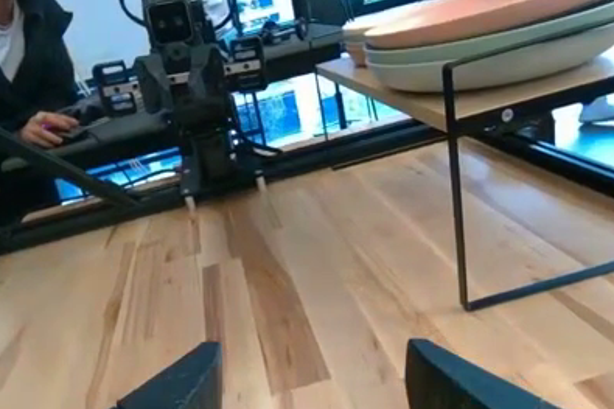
how much do we translate the arm in the plane at right angles to the fingers to target the white plate at (544,58)
Use centimetres. No need to be exact. Answer: 16 cm to the right, then 7 cm up
Does the TCP fall short of the white plate at (544,58) after 20 cm along its heading? Answer yes or no. Answer: yes
